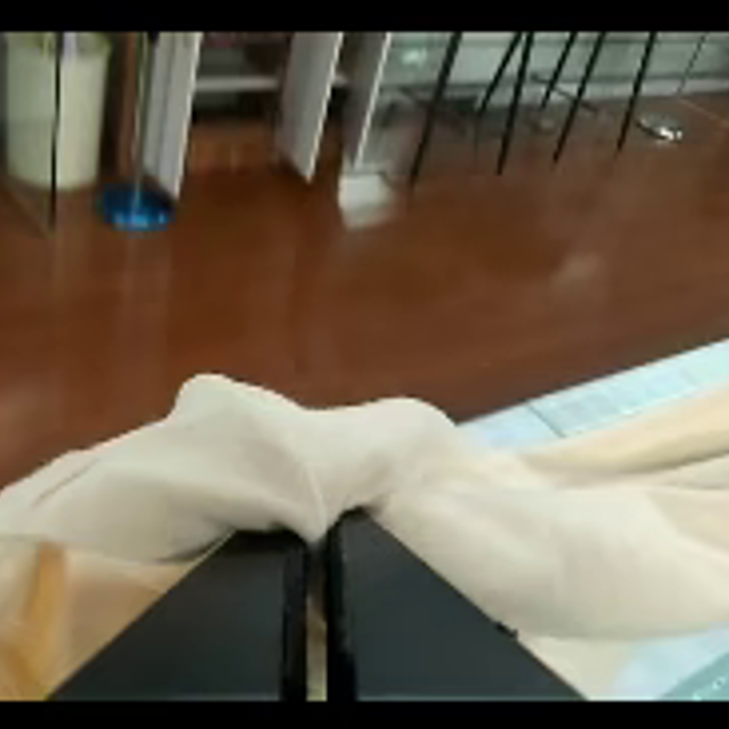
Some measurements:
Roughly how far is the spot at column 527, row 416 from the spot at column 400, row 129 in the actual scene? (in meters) approximately 2.13 m
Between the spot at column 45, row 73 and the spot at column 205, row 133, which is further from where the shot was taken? the spot at column 205, row 133
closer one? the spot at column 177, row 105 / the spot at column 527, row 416 the spot at column 527, row 416
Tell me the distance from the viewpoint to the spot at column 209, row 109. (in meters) approximately 2.67 m
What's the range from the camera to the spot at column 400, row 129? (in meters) approximately 3.19 m
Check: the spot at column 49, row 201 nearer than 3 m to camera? yes
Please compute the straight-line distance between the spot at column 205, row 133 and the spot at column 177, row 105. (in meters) approximately 0.32 m
